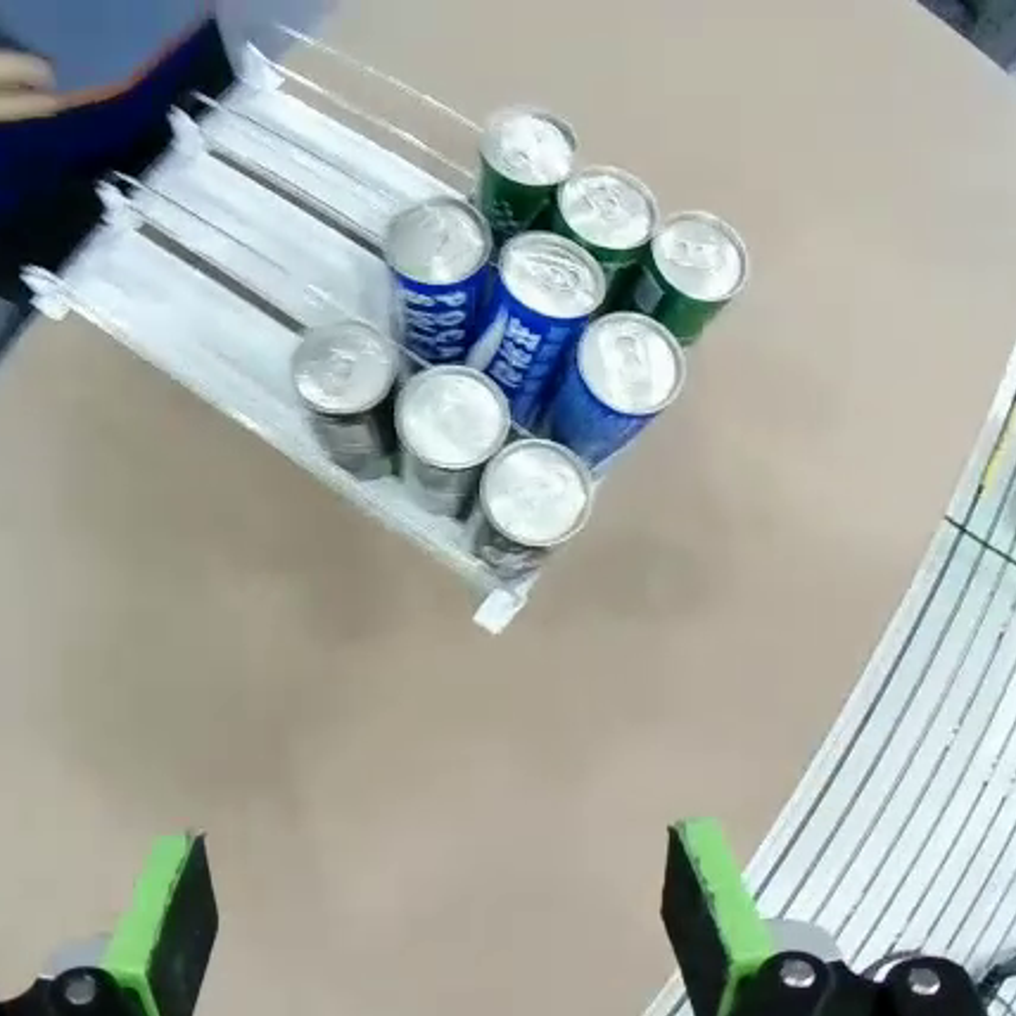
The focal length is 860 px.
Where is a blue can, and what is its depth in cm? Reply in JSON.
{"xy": [549, 286], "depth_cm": 39.1}
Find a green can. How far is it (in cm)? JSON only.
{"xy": [528, 148], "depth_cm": 40.5}
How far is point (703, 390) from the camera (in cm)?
54.1
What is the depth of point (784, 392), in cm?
54.5
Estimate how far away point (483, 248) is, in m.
0.396
